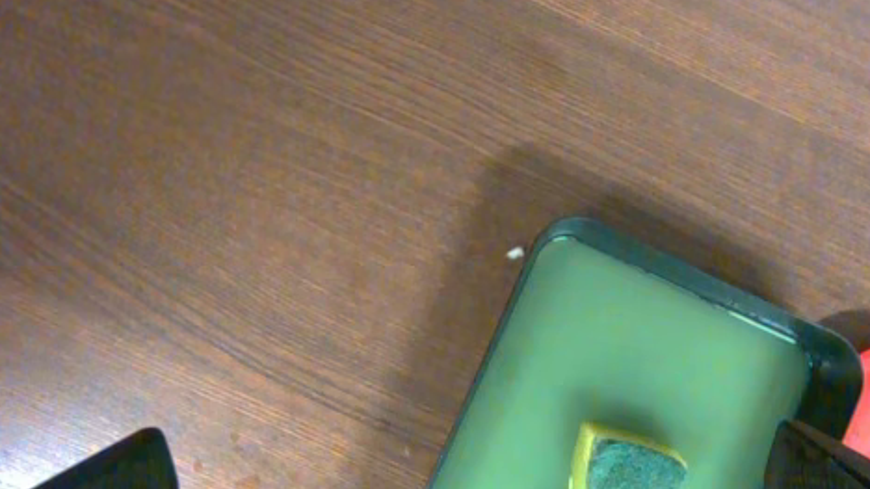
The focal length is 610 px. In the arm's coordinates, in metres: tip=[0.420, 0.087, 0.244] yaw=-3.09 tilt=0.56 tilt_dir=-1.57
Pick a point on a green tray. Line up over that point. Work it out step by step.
Green tray: pixel (660, 376)
Where the gripper would land: (460, 350)
Error right in the picture ≈ 0.115 m
Error up in the picture ≈ -0.014 m
Picture right, in the arm's axes = (cos(yaw), sin(yaw)) = (cos(-3.09), sin(-3.09)) = (-0.999, -0.052)
Picture up, in the arm's axes = (-sin(yaw), cos(yaw)) = (0.052, -0.999)
Move = error right · picture right + error up · picture up = 0.115 · (-0.999, -0.052) + (-0.014) · (0.052, -0.999) = (-0.116, 0.008) m
New position = tip + move = (0.420, 0.087) + (-0.116, 0.008) = (0.304, 0.095) m
Distance to move = √((-0.116)² + 0.008²) = 0.116 m
Lined up already (within 0.02 m)? 0.116 ≥ 0.02, so no
